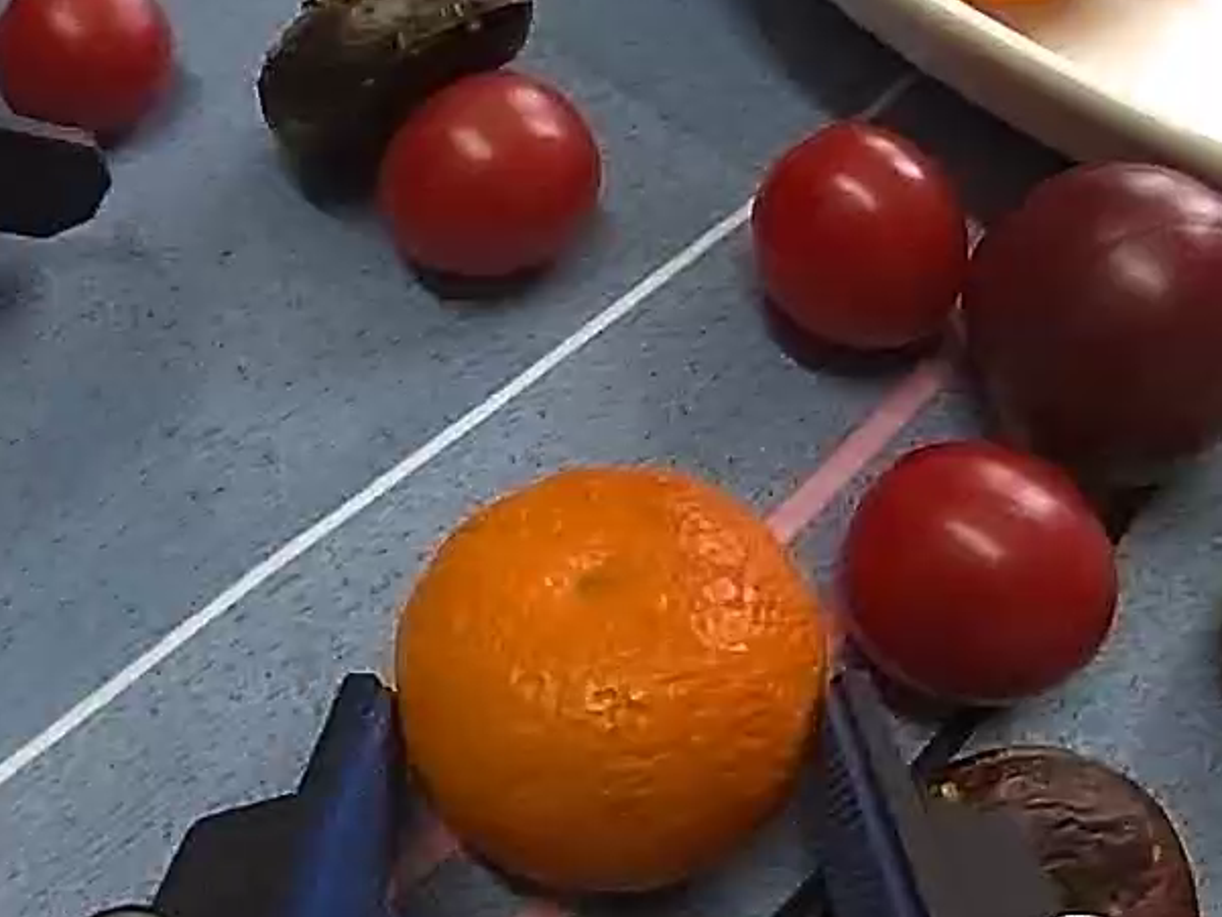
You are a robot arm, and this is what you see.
1. The orange at (606, 645) or the glossy red tomato at (981, 582): which is more compact in the real world?
the glossy red tomato
2. In the picture, is the red fruit at (1115, 306) further left or further right than the orange at (606, 645)?
right
3. The glossy red tomato at (981, 582) stays put; if you carried the orange at (606, 645) there, would you move it right or left across the image?
right
4. To get to the red fruit at (1115, 306), what vertical direction in the photo does the orange at (606, 645) need to move in?
up
5. To put the red fruit at (1115, 306) at the glossy red tomato at (981, 582), which way in the frame must it move? Answer with up or down.
down
